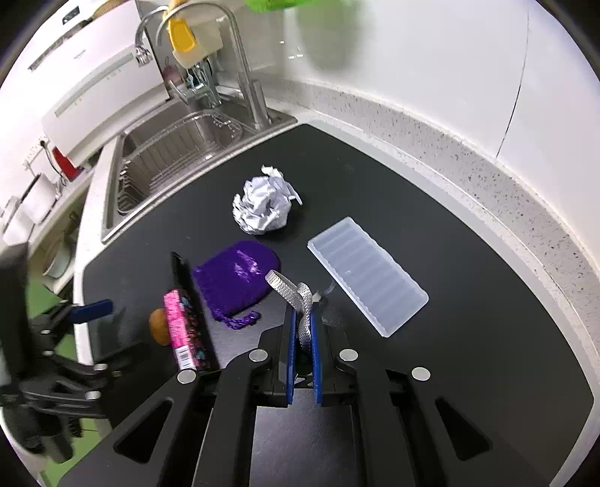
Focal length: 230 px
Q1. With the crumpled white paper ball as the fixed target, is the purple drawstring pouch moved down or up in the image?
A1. up

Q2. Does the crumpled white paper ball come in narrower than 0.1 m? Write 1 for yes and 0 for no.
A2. 1

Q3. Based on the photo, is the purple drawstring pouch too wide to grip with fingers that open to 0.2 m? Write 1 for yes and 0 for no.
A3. 0

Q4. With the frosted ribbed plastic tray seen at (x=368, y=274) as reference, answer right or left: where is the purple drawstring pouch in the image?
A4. left

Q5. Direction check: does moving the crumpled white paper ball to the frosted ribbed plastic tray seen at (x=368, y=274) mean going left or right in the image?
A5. right

